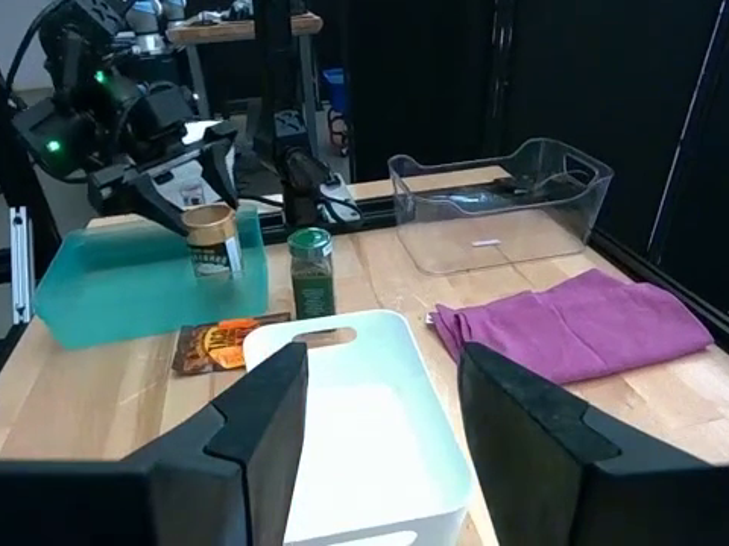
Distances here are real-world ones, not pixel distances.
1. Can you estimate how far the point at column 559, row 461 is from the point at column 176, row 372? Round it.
About 48 centimeters
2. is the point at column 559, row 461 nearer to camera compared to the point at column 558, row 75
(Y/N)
Y
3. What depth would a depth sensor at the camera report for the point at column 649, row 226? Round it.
About 161 centimeters
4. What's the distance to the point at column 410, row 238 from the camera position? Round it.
About 65 centimeters
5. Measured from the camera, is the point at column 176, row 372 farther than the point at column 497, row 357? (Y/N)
Y
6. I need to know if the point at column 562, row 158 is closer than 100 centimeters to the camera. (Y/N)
Y
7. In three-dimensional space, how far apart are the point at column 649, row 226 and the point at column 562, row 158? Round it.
About 110 centimeters
